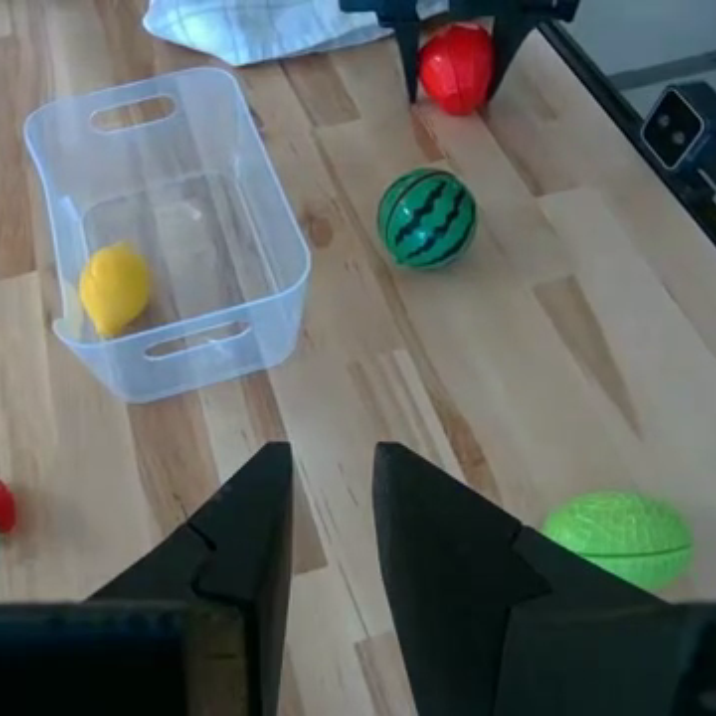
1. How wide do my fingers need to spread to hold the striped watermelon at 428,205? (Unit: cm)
about 6.0cm
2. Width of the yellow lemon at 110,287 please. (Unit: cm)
about 4.5cm
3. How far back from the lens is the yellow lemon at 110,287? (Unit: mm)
about 391mm
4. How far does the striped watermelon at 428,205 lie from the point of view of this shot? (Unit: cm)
about 39.5cm
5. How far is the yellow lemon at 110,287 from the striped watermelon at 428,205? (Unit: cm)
about 20.0cm
